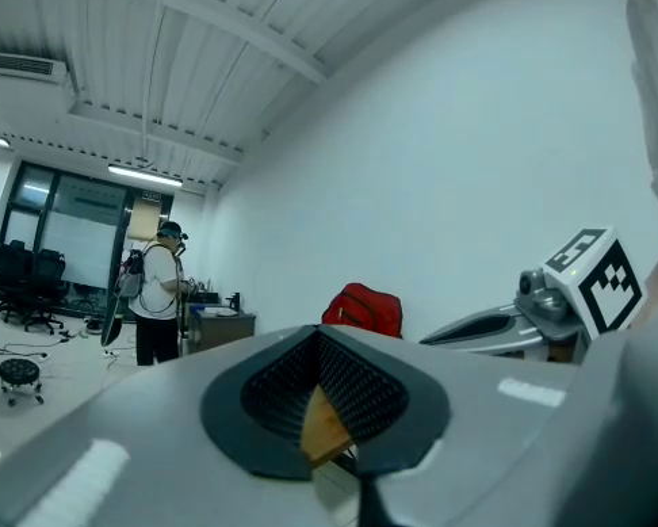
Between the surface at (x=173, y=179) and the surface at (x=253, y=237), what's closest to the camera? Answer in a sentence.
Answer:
Of the two, the surface at (x=173, y=179) and the surface at (x=253, y=237), the one nearest the camera is the surface at (x=253, y=237).
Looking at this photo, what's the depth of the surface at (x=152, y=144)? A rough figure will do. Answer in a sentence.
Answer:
The estimated depth of the surface at (x=152, y=144) from the camera is 2.0 m.
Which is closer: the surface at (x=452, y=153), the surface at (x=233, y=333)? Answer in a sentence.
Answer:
Comparing the surface at (x=452, y=153) with the surface at (x=233, y=333), the nearer to the camera is the surface at (x=452, y=153).
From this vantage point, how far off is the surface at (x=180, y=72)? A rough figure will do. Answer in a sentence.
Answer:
The z-distance from the camera to the surface at (x=180, y=72) is 1.1 m.
